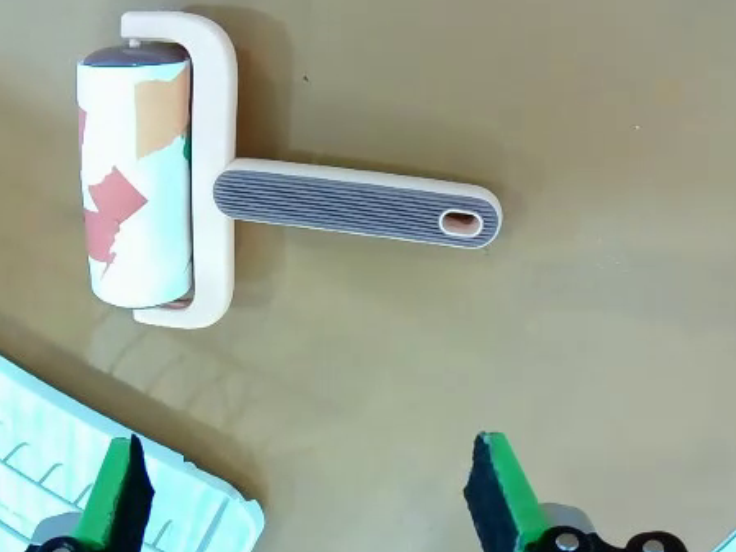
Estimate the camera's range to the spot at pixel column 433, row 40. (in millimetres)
about 210 mm

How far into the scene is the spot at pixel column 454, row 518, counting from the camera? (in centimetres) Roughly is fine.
about 33 cm

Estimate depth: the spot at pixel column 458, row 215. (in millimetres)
about 219 mm

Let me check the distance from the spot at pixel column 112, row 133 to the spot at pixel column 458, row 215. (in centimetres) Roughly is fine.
about 13 cm

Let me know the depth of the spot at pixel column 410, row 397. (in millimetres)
about 291 mm

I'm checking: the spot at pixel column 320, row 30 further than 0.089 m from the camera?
yep

